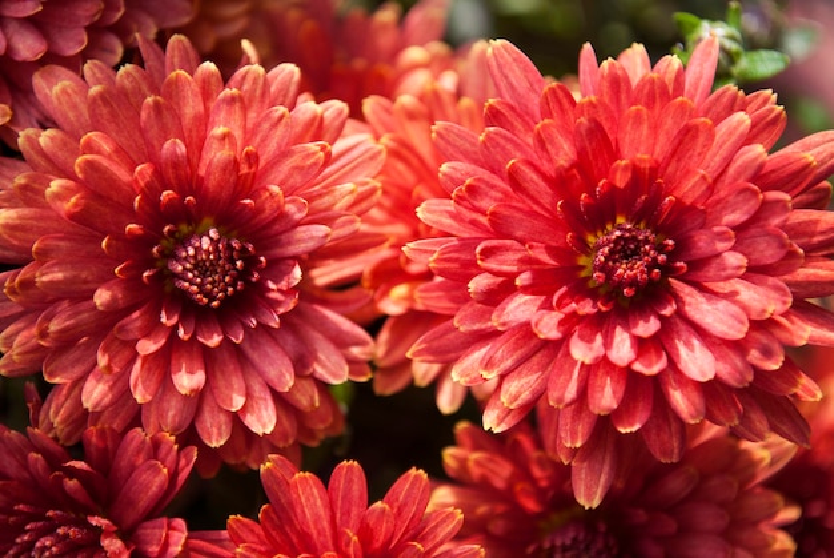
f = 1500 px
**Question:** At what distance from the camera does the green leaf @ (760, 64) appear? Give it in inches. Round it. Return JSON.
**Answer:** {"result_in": 9}

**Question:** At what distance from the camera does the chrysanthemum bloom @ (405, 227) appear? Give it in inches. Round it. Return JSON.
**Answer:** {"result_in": 9}

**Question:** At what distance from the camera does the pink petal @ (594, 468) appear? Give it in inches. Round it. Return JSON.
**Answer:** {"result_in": 8}

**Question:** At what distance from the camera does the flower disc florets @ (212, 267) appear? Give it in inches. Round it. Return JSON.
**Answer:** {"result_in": 8}

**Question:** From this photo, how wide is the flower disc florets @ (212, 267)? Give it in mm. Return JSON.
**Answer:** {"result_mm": 13}

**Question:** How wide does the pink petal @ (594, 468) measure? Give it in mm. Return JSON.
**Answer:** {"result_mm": 6}

